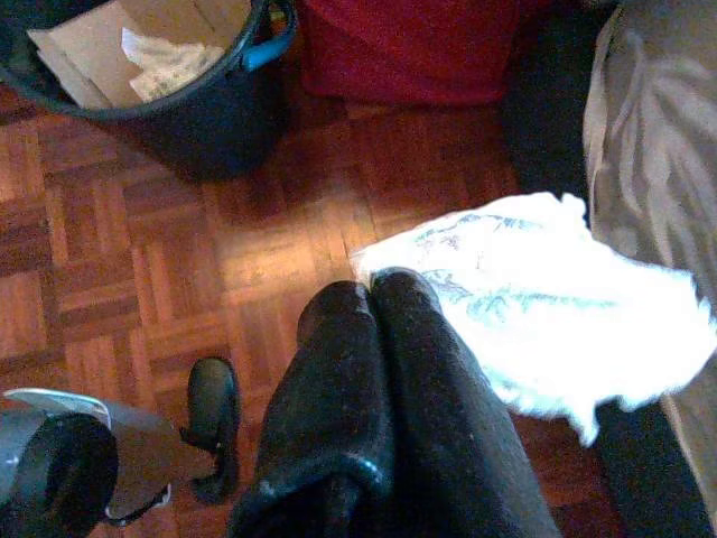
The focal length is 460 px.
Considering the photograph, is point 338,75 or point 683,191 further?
point 338,75

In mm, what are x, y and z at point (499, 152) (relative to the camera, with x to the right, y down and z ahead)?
(218, -168, 683)

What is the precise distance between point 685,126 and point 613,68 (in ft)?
0.311

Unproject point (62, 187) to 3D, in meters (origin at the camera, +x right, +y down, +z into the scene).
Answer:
(-0.452, -0.119, 0.703)

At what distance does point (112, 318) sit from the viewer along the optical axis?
26.48 inches

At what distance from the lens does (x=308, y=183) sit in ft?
2.256

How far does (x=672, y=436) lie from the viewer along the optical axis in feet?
1.484

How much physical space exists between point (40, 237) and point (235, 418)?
16.07 inches

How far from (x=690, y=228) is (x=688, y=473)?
0.251m

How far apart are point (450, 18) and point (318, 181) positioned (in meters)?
0.280

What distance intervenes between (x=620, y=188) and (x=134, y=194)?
2.124ft

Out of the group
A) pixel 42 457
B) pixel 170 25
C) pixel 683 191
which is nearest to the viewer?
pixel 42 457

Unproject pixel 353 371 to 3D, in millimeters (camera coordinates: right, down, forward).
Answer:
(0, 14, 59)

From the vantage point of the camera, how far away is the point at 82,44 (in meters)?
0.530

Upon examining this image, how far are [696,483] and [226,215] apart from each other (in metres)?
0.647

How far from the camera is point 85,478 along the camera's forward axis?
0.953 ft

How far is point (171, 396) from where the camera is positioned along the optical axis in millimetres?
656

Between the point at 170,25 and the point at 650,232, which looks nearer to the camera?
the point at 650,232

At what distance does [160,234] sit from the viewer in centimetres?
68.6

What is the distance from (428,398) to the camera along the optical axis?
5.8cm

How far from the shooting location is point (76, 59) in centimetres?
52.4

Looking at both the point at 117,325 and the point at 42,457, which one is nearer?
the point at 42,457

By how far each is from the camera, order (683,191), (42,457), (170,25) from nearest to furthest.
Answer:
(42,457)
(683,191)
(170,25)
